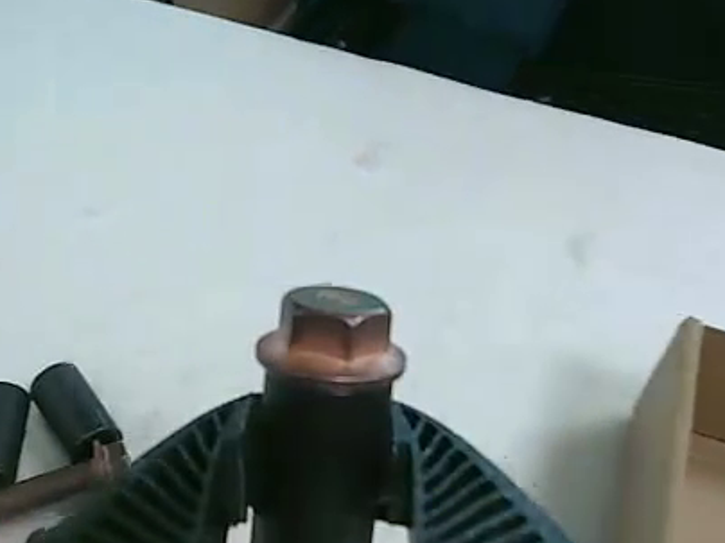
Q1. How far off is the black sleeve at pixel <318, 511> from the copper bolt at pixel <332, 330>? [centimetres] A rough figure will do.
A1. 3cm or so.

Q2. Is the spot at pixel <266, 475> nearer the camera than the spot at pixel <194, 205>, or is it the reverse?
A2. It's the spot at pixel <266, 475>.

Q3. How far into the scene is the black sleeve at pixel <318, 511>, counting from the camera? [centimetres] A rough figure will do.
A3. 12cm or so.

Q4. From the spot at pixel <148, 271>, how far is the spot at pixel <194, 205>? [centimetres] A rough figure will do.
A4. It comes to 5cm.

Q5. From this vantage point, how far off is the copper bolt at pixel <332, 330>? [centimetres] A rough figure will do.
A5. 11cm or so.

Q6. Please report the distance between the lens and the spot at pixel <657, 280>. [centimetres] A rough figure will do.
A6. 36cm, roughly.

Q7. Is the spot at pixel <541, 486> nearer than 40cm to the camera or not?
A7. Yes

